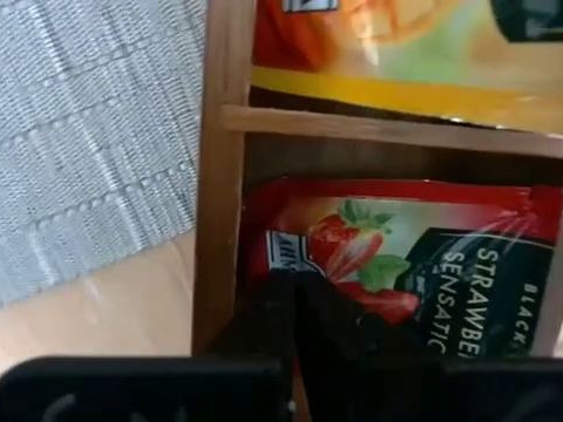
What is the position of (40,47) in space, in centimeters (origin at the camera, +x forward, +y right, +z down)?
(9.1, -6.1, -4.2)

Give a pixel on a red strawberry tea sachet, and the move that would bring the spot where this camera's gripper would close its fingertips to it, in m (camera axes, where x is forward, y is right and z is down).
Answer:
(411,276), offset (-0.007, 0.032, -0.002)

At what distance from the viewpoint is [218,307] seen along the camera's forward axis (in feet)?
0.30

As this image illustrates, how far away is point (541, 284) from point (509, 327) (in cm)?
1.4

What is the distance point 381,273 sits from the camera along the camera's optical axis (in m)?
0.10

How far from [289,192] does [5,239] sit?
81 millimetres

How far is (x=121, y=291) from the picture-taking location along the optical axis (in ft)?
0.36

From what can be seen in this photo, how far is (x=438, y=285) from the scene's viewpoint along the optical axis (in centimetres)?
10.4

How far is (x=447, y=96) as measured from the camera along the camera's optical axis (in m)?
0.09

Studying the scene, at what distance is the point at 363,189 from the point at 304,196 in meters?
0.01

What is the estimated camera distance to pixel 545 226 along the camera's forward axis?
10.4 centimetres

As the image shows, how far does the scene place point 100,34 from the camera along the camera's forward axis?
93mm

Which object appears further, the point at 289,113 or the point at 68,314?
the point at 68,314

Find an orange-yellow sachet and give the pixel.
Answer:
(405, 48)

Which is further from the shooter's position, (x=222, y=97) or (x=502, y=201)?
(x=502, y=201)

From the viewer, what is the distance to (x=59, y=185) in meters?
0.10

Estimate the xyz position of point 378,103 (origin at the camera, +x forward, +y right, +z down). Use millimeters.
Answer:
(91, 23, -25)

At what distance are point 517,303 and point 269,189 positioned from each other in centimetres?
7.3
